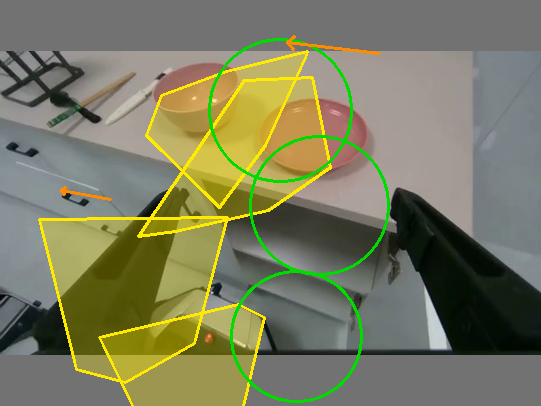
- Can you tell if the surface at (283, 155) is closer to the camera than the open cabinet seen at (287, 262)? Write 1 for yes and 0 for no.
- 1
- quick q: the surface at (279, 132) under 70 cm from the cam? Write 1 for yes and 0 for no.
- 1
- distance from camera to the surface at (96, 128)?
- about 52.8 cm
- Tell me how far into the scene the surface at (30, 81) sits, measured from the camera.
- about 66.7 cm
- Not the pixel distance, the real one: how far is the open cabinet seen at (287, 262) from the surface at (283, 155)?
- about 35.7 cm
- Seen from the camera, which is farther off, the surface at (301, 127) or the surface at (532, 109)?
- the surface at (532, 109)
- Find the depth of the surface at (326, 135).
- about 44.9 cm
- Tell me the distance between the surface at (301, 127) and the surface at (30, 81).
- about 69.1 cm
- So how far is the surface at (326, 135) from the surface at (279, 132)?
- about 7.8 cm
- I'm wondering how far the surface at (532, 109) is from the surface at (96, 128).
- about 103.5 cm
